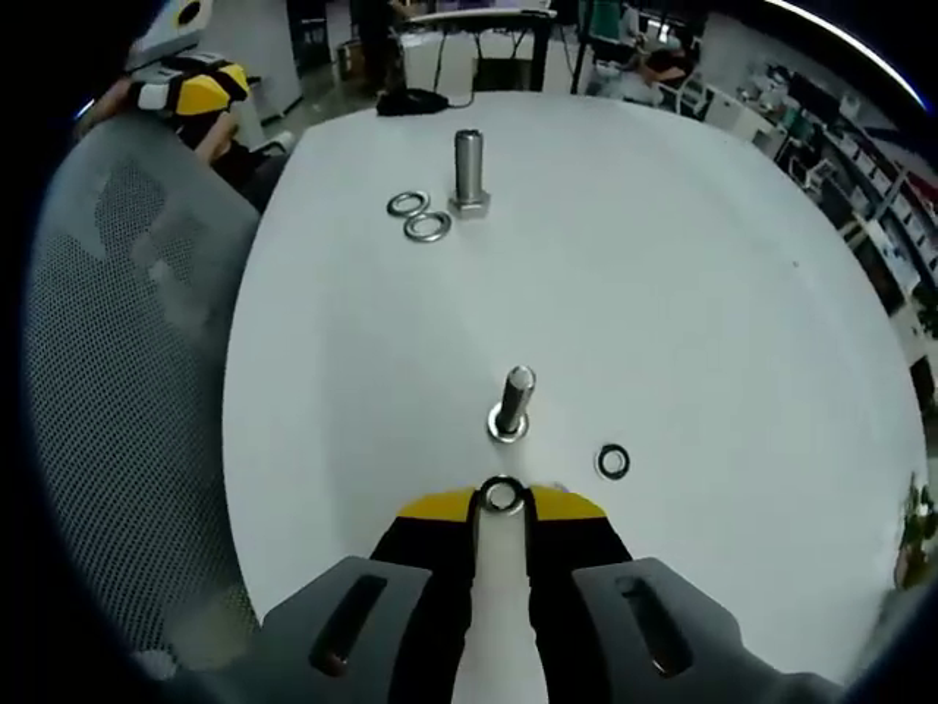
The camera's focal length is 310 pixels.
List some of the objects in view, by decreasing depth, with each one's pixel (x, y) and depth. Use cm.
- silver metal bolt: [469, 200]; 21.1 cm
- silver metal bolt: [509, 421]; 12.6 cm

